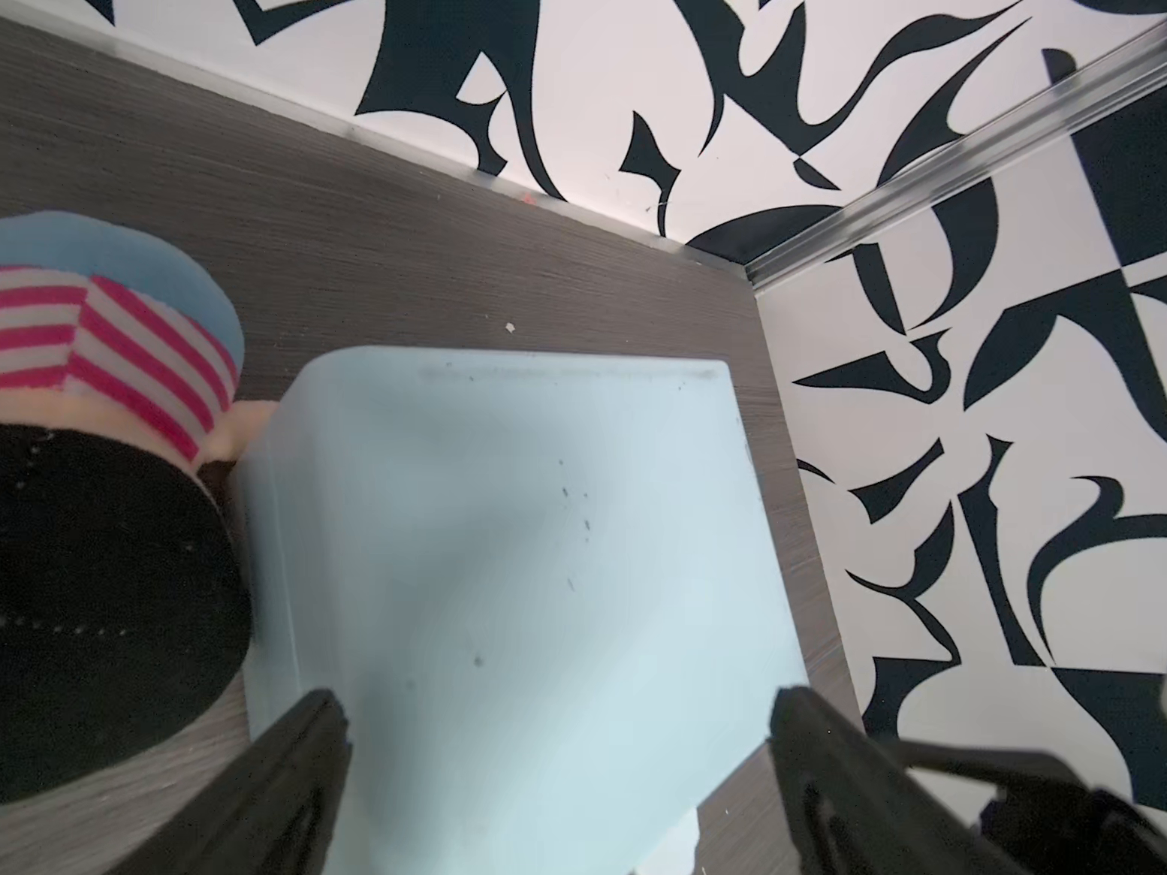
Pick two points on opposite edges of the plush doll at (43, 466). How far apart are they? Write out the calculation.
True size ≈ 15.7 cm
Endpoints: (43, 212), (43, 789)
Apparent size = 789 − 212 = 577 px
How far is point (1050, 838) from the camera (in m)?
0.197
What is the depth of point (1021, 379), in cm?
50.8
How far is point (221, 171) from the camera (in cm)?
27.1
